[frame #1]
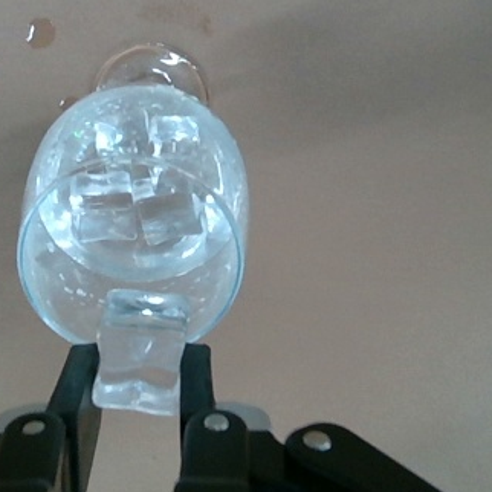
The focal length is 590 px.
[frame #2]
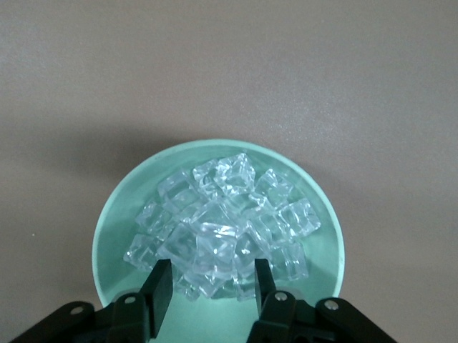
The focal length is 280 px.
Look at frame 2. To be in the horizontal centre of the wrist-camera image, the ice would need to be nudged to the left.
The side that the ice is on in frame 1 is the left.
